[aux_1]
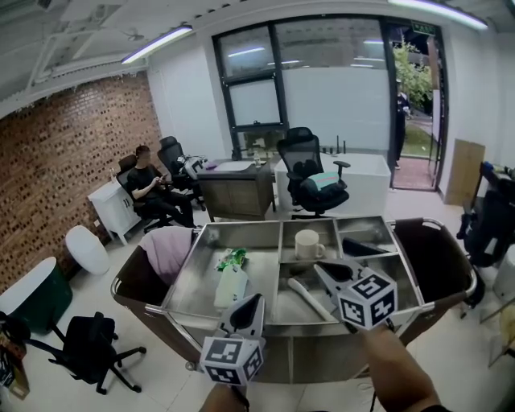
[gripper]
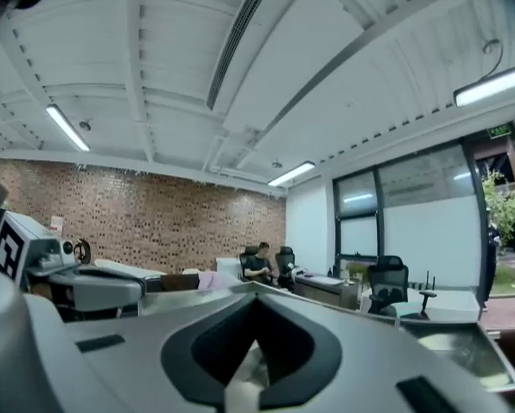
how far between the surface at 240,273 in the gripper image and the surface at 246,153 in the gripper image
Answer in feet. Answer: 8.8 feet
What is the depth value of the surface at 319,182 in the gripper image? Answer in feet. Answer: 11.4 feet
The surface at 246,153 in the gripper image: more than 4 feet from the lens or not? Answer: yes
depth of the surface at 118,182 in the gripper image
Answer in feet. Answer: 9.0 feet
